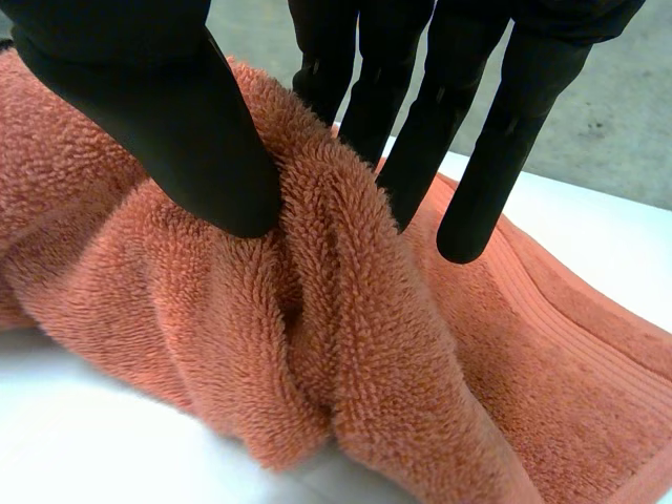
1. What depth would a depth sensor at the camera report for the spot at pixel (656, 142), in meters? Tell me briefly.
That's 0.483 m.
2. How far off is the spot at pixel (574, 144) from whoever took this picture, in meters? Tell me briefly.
Estimated at 0.526 m.
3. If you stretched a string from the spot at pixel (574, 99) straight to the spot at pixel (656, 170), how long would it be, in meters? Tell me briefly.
Estimated: 0.129 m.
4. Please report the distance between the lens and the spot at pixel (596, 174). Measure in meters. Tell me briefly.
About 0.524 m.
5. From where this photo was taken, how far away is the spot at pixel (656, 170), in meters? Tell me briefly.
About 0.492 m.
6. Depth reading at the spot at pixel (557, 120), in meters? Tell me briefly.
About 0.526 m.
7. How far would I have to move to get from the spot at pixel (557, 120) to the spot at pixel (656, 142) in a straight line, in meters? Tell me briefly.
Straight line: 0.111 m.
